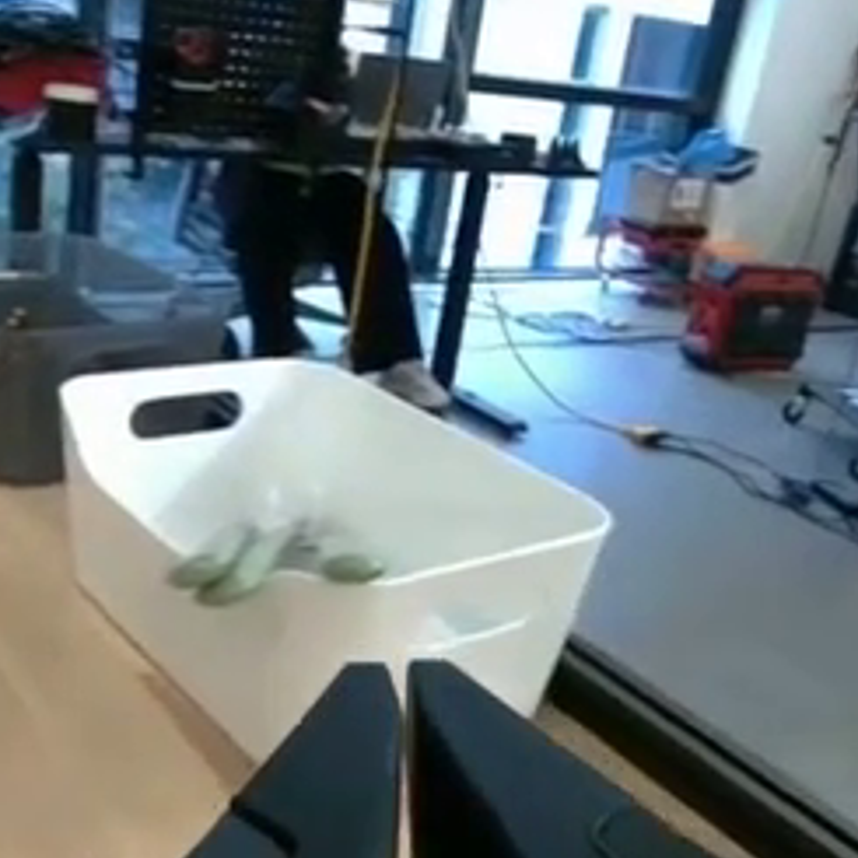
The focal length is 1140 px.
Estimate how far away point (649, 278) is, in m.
4.95
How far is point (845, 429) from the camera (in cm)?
361.6
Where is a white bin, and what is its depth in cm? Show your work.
Location: (464, 520)
Edge pixels: (79, 576), (608, 523)
Size in the image = sqrt((608 - 79)^2 + (576 - 523)^2) = 532 px
True size ≈ 20.7 cm
Distance = focal length * true size / size in the image = 1140 * 20.7 / 532 = 44.4 cm
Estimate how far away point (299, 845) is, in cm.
6.8
